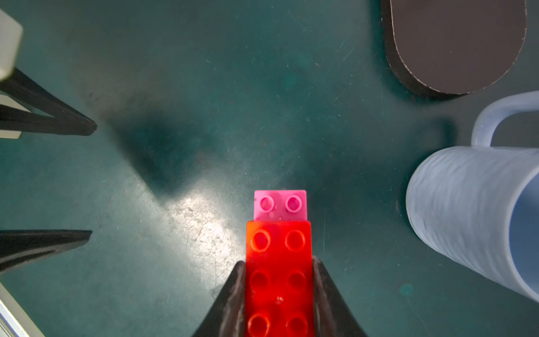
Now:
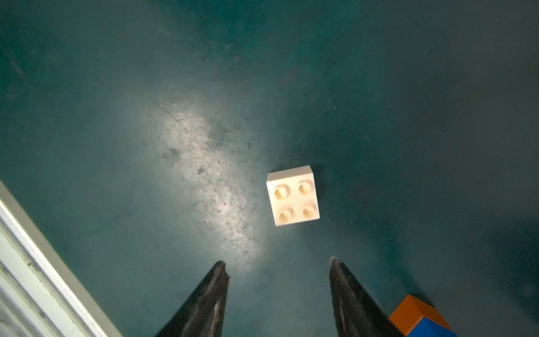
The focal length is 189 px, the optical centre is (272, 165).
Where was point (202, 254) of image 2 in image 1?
[98, 238]
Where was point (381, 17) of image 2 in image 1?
[168, 33]
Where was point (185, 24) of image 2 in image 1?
[50, 75]
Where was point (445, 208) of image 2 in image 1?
[264, 142]
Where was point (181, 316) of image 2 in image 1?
on the gripper
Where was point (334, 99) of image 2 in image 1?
[157, 91]
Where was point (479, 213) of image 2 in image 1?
[291, 138]
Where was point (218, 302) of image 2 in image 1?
on the gripper
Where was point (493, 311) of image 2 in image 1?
[344, 217]
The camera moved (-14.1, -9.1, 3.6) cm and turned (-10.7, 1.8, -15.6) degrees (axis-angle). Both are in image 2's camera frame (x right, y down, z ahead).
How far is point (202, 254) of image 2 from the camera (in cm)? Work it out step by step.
Match in image 1: (98, 238)
Lens distortion: small, but non-square pixels can throw off triangulation
Estimated depth ~ 16.6 cm
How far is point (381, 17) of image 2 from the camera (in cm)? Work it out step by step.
Match in image 1: (168, 33)
Lens distortion: small, but non-square pixels can throw off triangulation
Estimated depth ~ 12.4 cm
